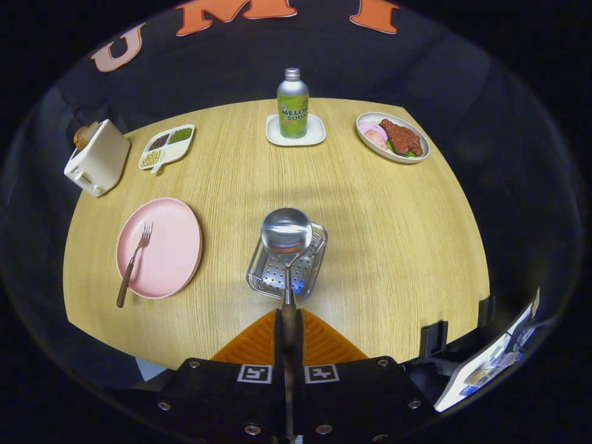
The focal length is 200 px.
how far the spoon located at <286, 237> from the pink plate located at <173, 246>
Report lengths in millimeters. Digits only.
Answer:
267
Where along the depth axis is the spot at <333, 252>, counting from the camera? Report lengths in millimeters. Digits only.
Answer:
319
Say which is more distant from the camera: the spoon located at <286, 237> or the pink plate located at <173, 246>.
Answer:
pink plate
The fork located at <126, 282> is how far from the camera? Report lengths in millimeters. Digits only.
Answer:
246
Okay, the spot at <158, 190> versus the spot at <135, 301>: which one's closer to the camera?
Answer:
spot at <135, 301>
